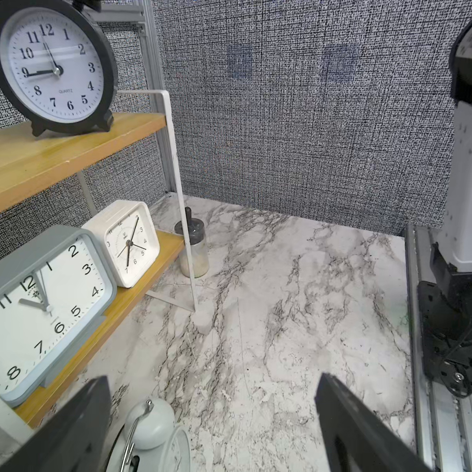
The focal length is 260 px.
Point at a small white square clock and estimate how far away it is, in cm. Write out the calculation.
Location: (122, 228)
Edge pixels: (108, 205), (146, 269)
Span in the image = √((146 - 108)² + (269 - 205)²) = 74 px
Actual span ≈ 9.4 cm
Depth = focal length × actual span / span in the image = 260 × 9.4 / 74 = 33.0 cm
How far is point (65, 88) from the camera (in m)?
0.26
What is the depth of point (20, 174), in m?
0.21
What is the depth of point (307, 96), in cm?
64.0
